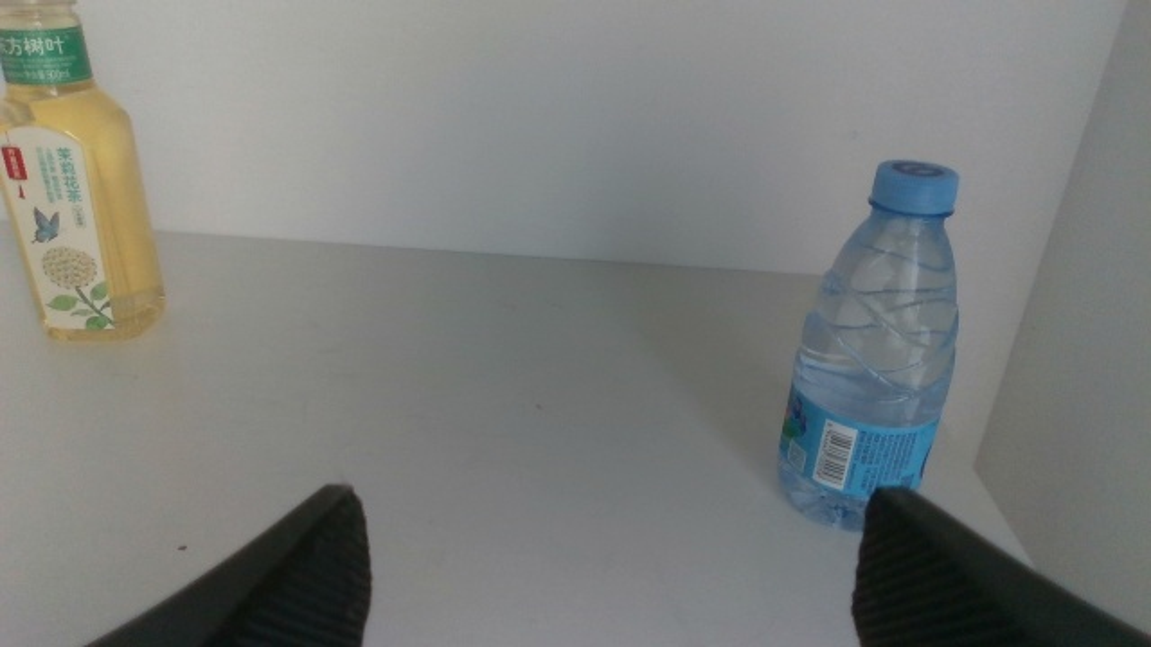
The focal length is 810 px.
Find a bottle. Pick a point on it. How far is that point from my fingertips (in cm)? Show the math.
Where the fingertips would meet: at (621, 538), depth ~ 11.9 cm
Bottle: at (882, 324), depth ~ 33.3 cm
Forward = object depth - fingertip depth = 33.3 - 11.9 = 21.4 cm
Right of the fingertips ~ 11.9 cm
Down from the fingertips ~ -3.1 cm
Distance = sqrt(forward**2 + right**2 + down**2) = sqrt(21.4**2 + 11.9**2 + (-3.1)**2) = 24.7 cm
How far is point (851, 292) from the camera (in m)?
0.340
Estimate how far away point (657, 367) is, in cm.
50.5
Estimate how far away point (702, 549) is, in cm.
36.3
